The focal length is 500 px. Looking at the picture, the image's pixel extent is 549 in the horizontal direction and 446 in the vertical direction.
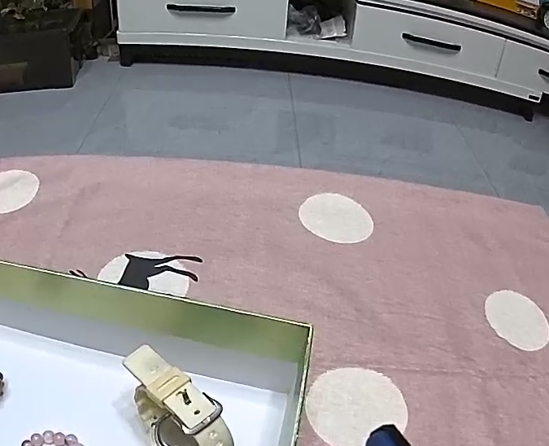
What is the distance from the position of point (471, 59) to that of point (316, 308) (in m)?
1.706

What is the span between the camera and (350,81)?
6.143ft

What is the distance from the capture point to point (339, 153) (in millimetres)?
1461

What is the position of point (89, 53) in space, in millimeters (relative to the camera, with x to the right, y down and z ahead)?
(-683, -679, 1778)

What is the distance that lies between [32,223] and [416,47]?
1651mm

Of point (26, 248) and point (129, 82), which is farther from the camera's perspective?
point (129, 82)

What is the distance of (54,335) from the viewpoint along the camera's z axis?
0.319m

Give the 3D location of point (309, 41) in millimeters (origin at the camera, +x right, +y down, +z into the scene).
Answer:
(149, -656, 1737)

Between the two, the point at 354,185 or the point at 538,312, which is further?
the point at 354,185

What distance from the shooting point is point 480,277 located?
0.445 m

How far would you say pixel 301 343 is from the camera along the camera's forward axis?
284mm

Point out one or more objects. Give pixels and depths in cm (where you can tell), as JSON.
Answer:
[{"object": "pink cloth", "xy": [451, 251], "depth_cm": 46.6}, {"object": "box", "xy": [297, 381]}, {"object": "cream watch", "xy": [180, 413], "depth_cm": 23.8}]

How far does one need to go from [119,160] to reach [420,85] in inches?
63.81

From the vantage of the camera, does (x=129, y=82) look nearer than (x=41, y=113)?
No

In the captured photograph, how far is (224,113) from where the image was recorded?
5.109ft

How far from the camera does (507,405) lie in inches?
13.29

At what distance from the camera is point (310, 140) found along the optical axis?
4.902 ft

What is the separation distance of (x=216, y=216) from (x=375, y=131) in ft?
4.075
